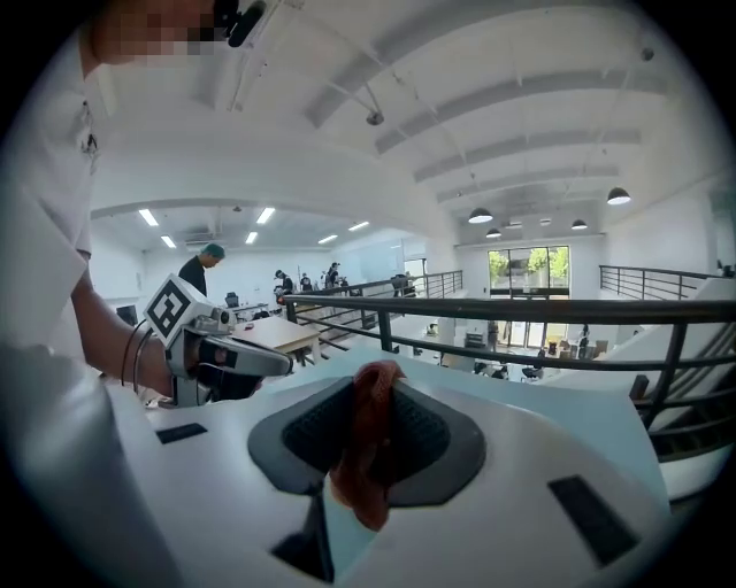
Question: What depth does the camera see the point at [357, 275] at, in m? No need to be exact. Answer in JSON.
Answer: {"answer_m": 6.15}

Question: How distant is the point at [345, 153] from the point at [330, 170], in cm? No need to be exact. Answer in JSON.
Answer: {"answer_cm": 64}

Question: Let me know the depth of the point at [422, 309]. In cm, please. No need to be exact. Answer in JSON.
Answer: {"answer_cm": 78}

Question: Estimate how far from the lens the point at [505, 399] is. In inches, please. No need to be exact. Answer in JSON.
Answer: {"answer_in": 16}

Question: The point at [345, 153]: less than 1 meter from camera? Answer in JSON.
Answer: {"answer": false}

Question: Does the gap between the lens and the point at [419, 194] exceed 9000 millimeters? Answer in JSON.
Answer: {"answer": false}

